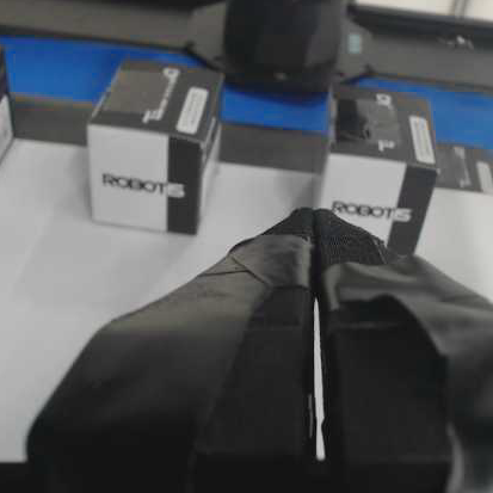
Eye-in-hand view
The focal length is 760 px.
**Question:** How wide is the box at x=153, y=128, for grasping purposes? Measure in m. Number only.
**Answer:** 0.055

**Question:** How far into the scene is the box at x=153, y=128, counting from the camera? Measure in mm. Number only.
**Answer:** 319

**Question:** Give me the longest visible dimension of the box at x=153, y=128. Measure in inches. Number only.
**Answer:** 3.1

